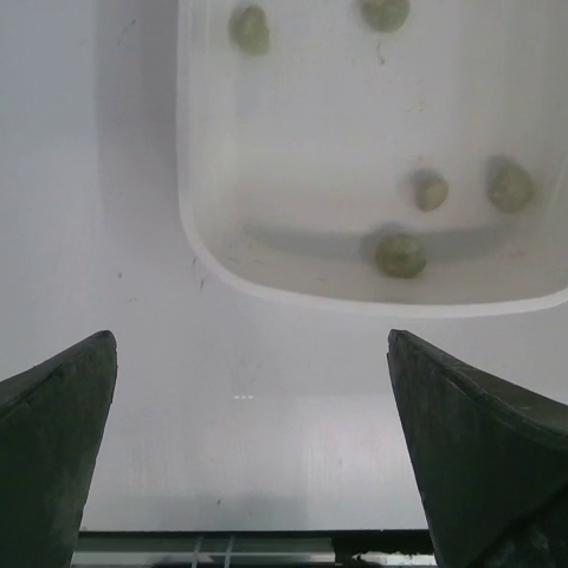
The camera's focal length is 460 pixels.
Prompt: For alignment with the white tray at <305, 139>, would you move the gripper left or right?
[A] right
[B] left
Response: A

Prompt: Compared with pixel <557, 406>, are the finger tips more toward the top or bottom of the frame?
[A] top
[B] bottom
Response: A

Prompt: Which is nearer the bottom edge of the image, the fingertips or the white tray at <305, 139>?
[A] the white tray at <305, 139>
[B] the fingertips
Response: B

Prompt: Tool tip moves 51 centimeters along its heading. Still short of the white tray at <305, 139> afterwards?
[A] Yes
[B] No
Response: B

